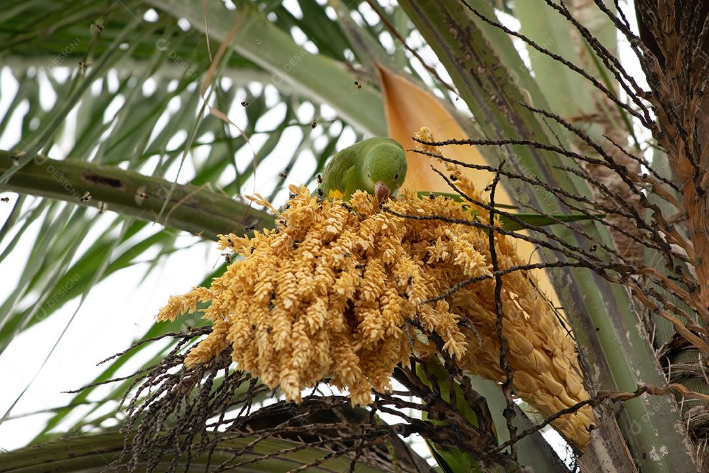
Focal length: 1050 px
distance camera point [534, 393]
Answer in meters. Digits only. 0.923
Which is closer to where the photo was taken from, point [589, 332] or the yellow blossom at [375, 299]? yellow blossom at [375, 299]
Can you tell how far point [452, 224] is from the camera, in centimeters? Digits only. 88.7
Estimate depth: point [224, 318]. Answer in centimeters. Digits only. 84.3
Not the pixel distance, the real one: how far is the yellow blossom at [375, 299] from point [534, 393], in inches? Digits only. 7.9
